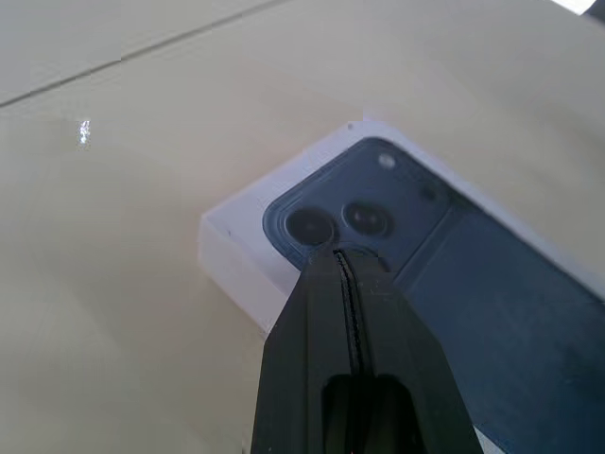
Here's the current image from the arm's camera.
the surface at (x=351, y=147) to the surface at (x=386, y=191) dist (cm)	2.3
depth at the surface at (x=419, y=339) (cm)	6.5
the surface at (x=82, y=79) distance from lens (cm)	17.2
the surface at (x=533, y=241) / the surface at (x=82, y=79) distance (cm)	20.7
